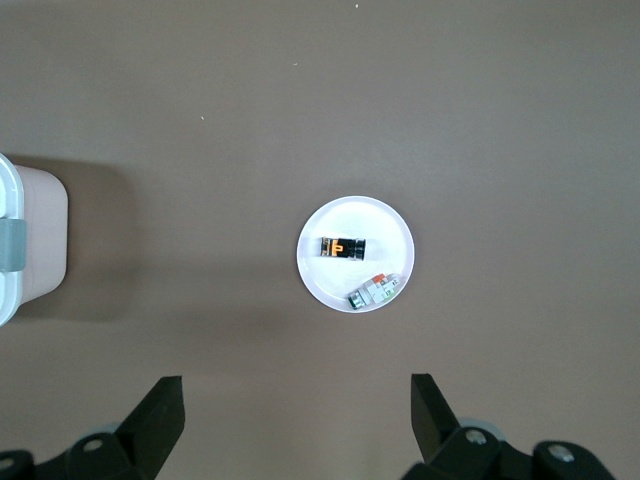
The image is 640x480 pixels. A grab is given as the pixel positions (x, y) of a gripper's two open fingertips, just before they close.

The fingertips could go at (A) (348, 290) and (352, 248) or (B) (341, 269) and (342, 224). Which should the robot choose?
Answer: B

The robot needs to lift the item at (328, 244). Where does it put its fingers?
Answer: [[341, 262], [343, 231]]

